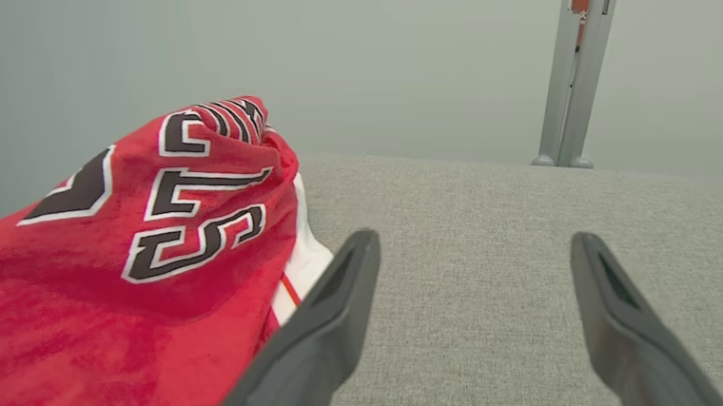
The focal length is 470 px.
what is distance of the surface at column 193, row 141 to the camera
Report lengths in cm.
23.1 cm
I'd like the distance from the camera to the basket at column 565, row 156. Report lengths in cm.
I can't tell, because I don't see any basket.
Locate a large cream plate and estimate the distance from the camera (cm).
I can't tell, because I don't see any large cream plate.
Find the depth of the surface at column 231, row 297. Report lengths in cm.
25.1 cm
